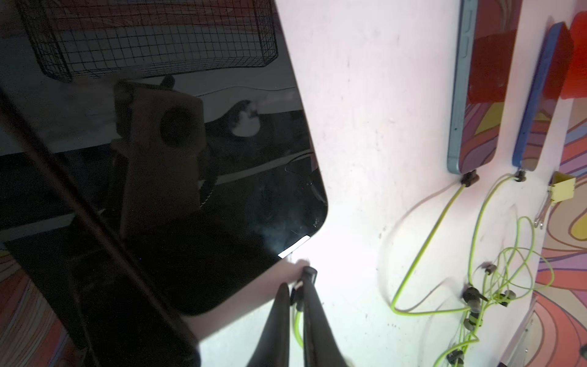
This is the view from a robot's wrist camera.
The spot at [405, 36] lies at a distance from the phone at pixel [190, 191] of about 13.1 centimetres.
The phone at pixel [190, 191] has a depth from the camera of 6.6 centimetres.
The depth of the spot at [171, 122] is 6.0 centimetres.
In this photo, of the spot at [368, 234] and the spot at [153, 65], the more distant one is the spot at [368, 234].
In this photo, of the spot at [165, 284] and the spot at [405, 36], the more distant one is the spot at [405, 36].
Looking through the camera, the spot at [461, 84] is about 14.4 centimetres away.
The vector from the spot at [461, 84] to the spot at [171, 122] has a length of 18.1 centimetres.
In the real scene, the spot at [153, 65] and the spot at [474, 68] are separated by 19.1 centimetres, point to point.
